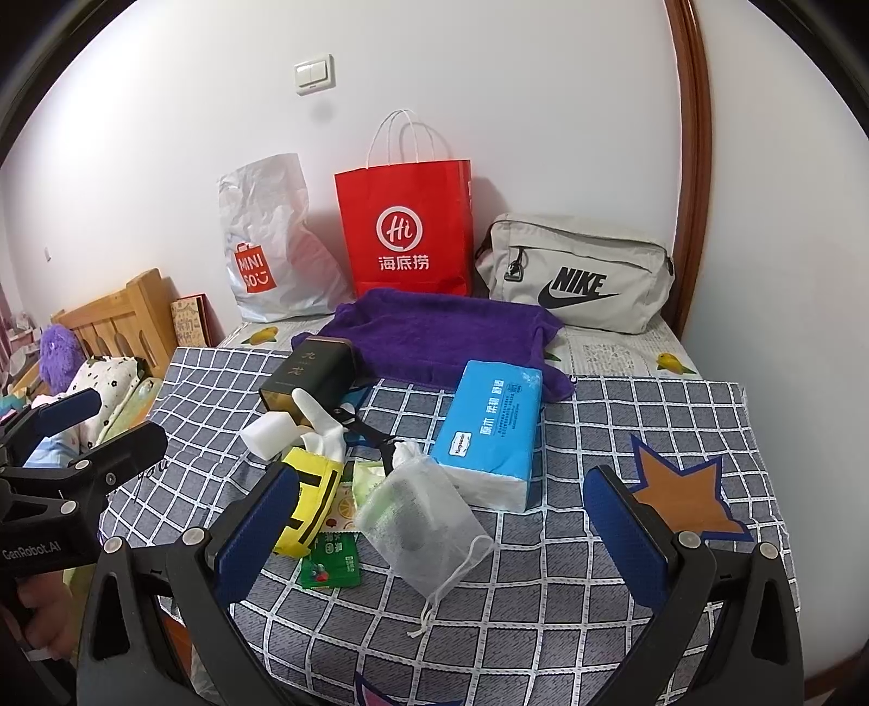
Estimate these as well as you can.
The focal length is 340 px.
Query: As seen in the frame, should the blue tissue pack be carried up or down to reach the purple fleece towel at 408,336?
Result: up
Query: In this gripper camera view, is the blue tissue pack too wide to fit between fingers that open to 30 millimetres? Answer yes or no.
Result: yes
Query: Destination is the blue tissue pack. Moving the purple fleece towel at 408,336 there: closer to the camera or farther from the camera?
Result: closer
